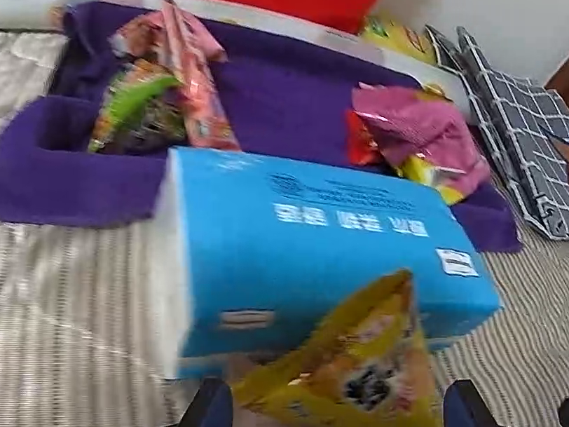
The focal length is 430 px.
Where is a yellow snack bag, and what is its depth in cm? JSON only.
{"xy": [359, 380], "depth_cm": 13.2}
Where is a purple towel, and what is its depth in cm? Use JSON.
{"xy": [284, 92], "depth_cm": 33.6}
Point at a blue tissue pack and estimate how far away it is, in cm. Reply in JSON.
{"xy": [261, 244], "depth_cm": 15.3}
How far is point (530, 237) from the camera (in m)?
0.404
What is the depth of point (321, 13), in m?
0.388
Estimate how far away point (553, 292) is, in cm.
36.0
